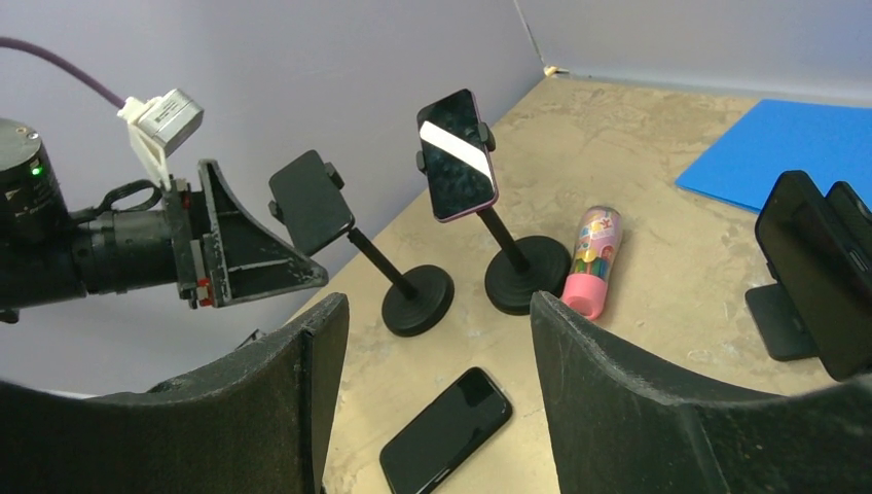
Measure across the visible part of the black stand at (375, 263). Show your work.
Actual size ≈ 27.1 cm
Edge pixels: (278, 172), (438, 322)
Size in the image = √((438 - 278)² + (322 - 172)²) = 219 px
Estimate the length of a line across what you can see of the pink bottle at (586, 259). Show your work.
Actual size ≈ 4.0 cm
Edge pixels: (573, 256), (610, 266)
Size in the image = √((610 - 573)² + (266 - 256)²) = 38 px
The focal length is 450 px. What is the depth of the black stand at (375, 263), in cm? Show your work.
Depth = focal length × actual size / size in the image = 450 × 27.1 / 219 = 55.7 cm
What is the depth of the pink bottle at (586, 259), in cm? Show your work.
Depth = focal length × actual size / size in the image = 450 × 4.0 / 38 = 47.4 cm
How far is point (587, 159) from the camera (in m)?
0.638
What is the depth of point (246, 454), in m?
0.072
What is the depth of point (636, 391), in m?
0.070
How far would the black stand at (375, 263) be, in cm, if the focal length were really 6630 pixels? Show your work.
Depth = focal length × actual size / size in the image = 6630 × 27.1 / 219 = 820.4 cm
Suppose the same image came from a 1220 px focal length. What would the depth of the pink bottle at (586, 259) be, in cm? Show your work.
Depth = focal length × actual size / size in the image = 1220 × 4.0 / 38 = 128.4 cm
